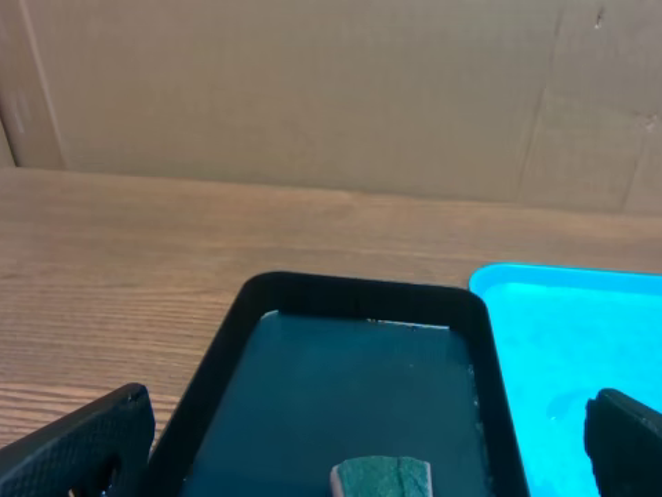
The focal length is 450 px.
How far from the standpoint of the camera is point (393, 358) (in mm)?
333

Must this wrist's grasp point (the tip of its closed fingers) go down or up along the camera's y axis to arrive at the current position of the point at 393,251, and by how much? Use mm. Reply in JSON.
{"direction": "up", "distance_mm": 30}

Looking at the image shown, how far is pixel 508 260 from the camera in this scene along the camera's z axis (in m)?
0.46

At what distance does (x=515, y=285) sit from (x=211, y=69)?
437 millimetres

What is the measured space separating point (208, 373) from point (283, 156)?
0.38 meters

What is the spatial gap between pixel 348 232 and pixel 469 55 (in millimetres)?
253

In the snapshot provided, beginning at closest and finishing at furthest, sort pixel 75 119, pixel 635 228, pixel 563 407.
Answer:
pixel 563 407, pixel 635 228, pixel 75 119

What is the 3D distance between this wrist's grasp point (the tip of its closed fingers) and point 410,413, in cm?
21.2

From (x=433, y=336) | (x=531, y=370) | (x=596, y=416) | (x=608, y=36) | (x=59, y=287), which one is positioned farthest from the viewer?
(x=608, y=36)

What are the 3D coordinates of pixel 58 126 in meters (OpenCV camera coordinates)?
(-0.366, -0.165, 0.637)

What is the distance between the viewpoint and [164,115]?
1.982 ft

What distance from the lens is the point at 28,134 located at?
650 millimetres

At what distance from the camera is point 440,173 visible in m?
0.59

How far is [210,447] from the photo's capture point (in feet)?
0.89

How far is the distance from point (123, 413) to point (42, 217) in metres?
0.54

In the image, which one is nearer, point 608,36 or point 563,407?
point 563,407

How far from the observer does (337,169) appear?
60.6cm

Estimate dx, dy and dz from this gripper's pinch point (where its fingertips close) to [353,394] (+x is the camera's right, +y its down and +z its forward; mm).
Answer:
(8, 65, 209)

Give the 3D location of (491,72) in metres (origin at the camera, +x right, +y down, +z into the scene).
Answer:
(0.192, -0.210, 0.518)

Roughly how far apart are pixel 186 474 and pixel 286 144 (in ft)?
1.42

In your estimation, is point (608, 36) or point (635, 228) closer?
point (608, 36)

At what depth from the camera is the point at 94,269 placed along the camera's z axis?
1.458 ft

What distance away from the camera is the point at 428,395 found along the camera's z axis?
30.1cm

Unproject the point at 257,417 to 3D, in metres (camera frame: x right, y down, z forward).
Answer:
(-0.046, 0.107, 0.289)

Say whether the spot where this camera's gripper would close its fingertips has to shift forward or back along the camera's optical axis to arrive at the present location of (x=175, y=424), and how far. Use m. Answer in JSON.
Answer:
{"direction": "forward", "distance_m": 0.154}

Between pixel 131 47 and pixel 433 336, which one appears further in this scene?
pixel 131 47

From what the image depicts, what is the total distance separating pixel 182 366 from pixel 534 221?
436 mm
